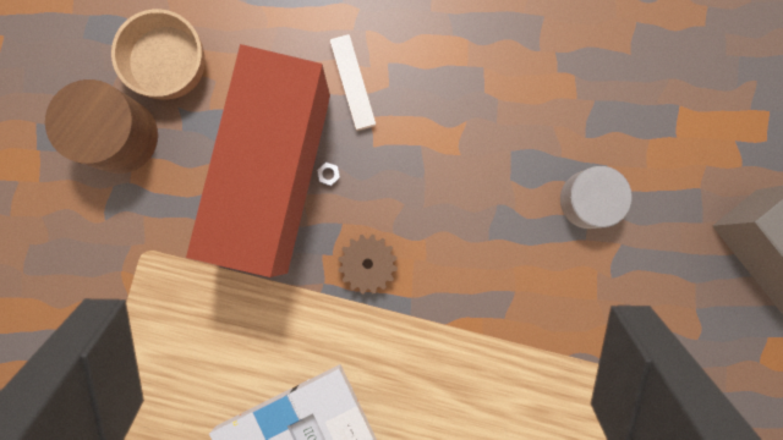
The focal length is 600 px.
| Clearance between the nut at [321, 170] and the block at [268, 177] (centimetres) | 0.4 |
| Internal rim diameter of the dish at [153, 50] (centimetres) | 5.1 |
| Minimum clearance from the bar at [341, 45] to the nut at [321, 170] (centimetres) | 2.7 |
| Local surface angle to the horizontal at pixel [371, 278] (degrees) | 0 |
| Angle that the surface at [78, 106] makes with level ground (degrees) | 0 |
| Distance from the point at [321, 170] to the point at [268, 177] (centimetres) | 6.7 |
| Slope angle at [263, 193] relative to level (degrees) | 0 |
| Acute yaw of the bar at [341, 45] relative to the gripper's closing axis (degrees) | 73 |
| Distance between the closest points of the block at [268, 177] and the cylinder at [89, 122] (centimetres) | 5.6 |
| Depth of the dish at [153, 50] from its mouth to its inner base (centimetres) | 1.7 |
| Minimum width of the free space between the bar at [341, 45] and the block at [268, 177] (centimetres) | 1.0 |
